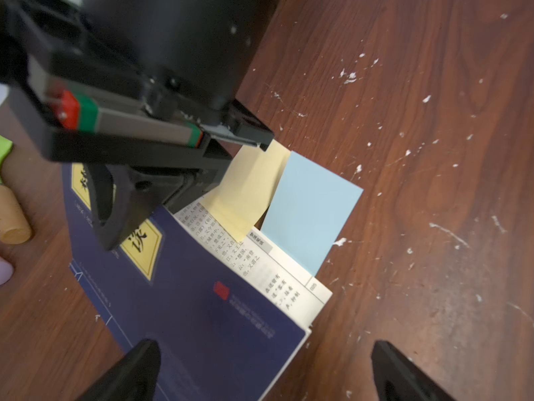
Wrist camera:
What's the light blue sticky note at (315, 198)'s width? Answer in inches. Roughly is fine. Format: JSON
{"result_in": 2}
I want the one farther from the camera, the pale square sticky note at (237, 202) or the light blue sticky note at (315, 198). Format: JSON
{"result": "pale square sticky note"}
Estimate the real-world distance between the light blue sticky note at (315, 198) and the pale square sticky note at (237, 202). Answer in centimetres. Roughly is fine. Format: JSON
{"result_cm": 7}
